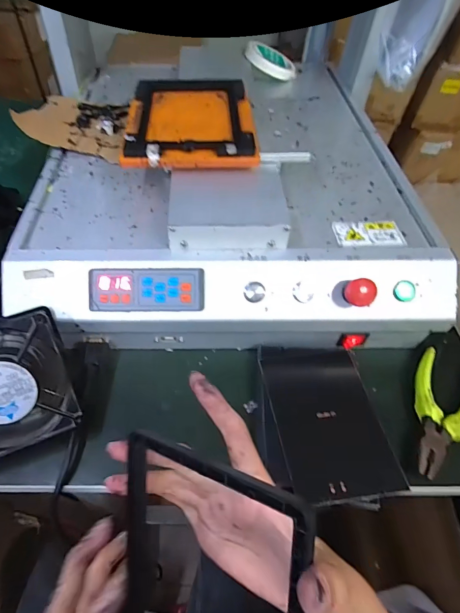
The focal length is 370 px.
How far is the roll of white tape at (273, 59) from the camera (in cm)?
63.6
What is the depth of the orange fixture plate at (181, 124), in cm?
45.6
